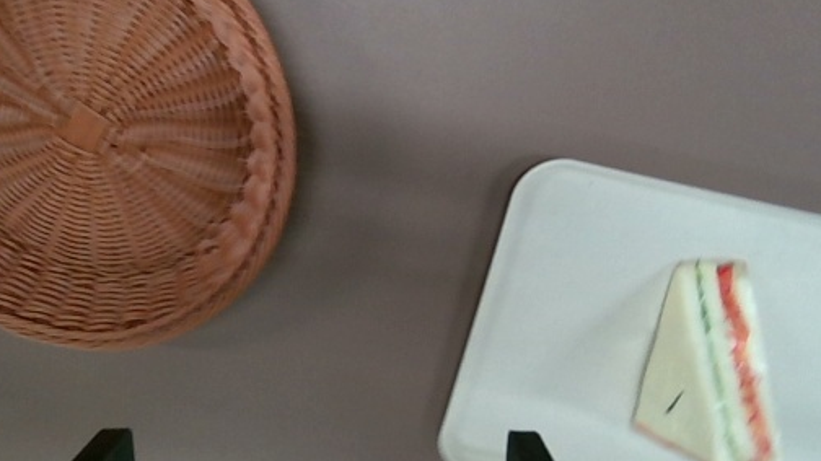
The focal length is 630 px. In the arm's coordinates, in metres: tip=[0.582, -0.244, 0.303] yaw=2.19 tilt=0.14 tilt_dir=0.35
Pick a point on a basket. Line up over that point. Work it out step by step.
Basket: at (72, 132)
Spot straight below the gripper: (368, 183)
Offset right in the picture ~ -0.201 m
Offset up in the picture ~ 0.040 m
Picture right, in the arm's axes = (cos(yaw), sin(yaw)) = (cos(2.19), sin(2.19)) = (-0.580, 0.814)
Picture up, in the arm's axes = (-sin(yaw), cos(yaw)) = (-0.814, -0.580)
Move = offset right * picture right + offset up * picture up = -0.201 * (-0.580, 0.814) + 0.040 * (-0.814, -0.580) = (0.084, -0.187) m
Target = tip + move = (0.582, -0.244) + (0.084, -0.187) = (0.666, -0.431) m
Length of the move = sqrt(0.084**2 + (-0.187)**2) = 0.205 m
Lined up to begin with (within 0.02 m)? 0.205 >= 0.02, so no
